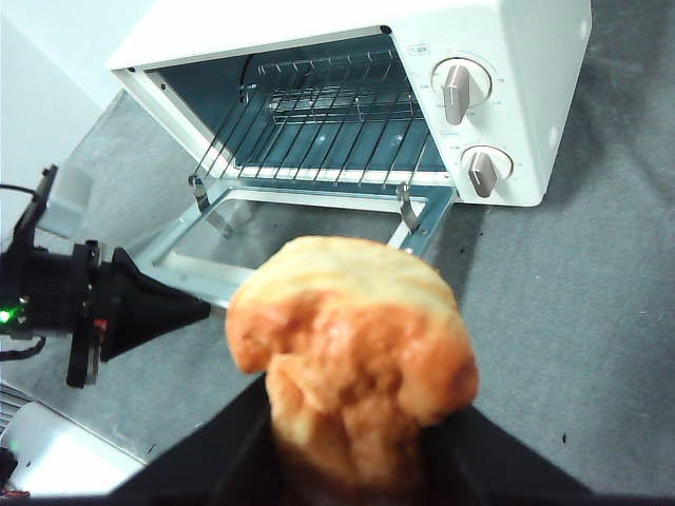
How far is the spot at (x=323, y=268) from where the picture was taken? -> About 9.2 cm.
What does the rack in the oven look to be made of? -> It looks like metal wire.
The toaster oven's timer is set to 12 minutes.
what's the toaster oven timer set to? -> 12 minutes
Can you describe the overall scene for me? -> A white toaster oven sits on a grey surface with its door folded down and an empty wire rack inside. In the foreground, the gripper holds a golden-orange, bread-like item. Part of a black robot arm with a green light is visible at the left.
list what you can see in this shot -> A white toaster oven with a wire rack and two knobs, a golden-orange bread-like item, a black robot arm and a grey surface.
